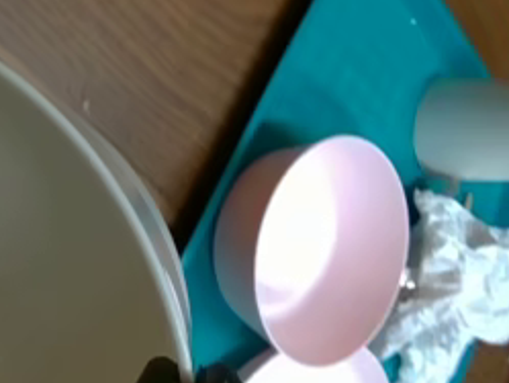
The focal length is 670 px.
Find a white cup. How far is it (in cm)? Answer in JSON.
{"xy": [499, 132], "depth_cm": 41.6}
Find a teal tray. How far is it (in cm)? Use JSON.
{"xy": [381, 41], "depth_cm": 42.3}
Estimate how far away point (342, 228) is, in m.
0.39
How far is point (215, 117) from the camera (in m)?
0.34
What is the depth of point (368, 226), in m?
0.39
